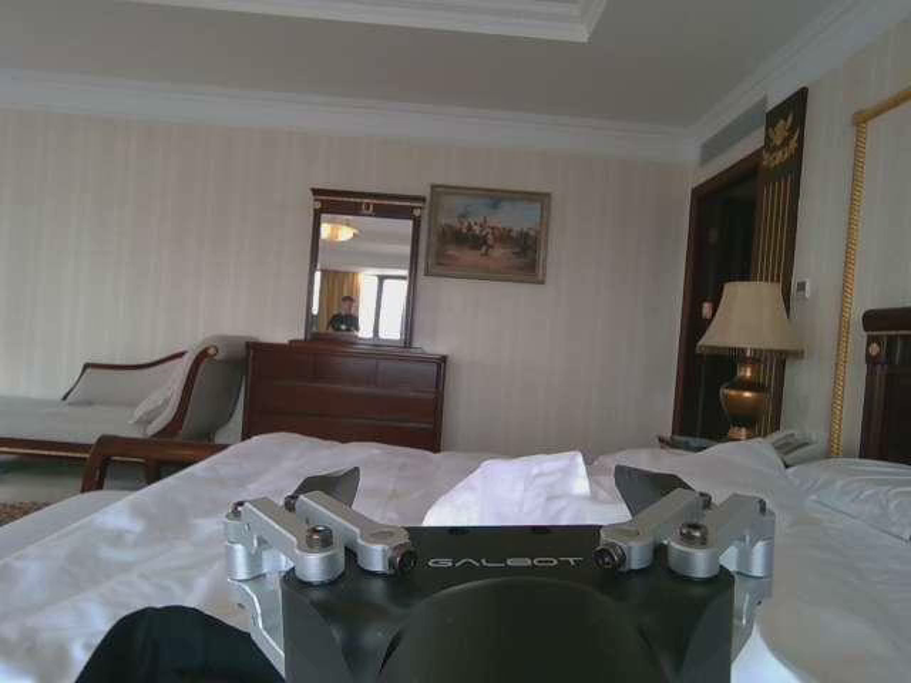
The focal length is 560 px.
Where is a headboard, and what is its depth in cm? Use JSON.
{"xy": [887, 326], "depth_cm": 189.4}
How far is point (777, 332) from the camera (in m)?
2.339
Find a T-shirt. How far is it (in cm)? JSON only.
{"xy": [343, 320], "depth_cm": 362.2}
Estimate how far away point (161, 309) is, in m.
3.605
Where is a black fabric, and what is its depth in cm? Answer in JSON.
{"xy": [160, 643], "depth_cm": 49.6}
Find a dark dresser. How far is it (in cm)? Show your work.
Position in the image: (323, 390)
Edges: (246, 387), (441, 400)
Apparent size = √((441 - 246)² + (400 - 387)²) = 195 px
True size ≈ 110.4 cm
Depth = focal length × true size / apparent size = 560 × 110.4 / 195 = 317.0 cm
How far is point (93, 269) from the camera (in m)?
3.585
